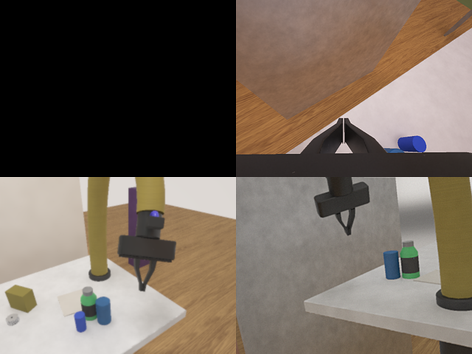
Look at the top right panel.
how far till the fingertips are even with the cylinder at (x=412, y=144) around 89 millimetres
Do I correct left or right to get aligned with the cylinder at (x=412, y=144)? right
